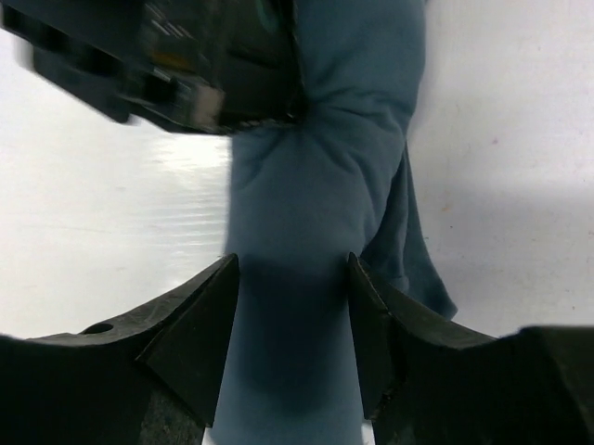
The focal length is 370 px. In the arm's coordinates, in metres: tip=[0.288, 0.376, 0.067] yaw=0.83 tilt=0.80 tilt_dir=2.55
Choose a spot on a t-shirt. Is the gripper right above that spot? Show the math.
T-shirt: at (320, 186)
Going straight down, the gripper lands at: (291, 265)
Gap right in the image ~ 0.011 m
Gap up in the image ~ 0.032 m
Image right, in the arm's axes = (cos(yaw), sin(yaw)) = (cos(0.83), sin(0.83)) = (0.675, 0.738)
Image up, in the arm's axes = (-sin(yaw), cos(yaw)) = (-0.738, 0.675)
Move = gap right * image right + gap up * image up = 0.011 * (0.675, 0.738) + 0.032 * (-0.738, 0.675) = (-0.016, 0.030) m
New position = tip + move = (0.288, 0.376) + (-0.016, 0.030) = (0.272, 0.406) m
Length of the move = sqrt((-0.016)**2 + 0.030**2) = 0.034 m
Lined up (within 0.02 m)? 0.034 >= 0.02, so no
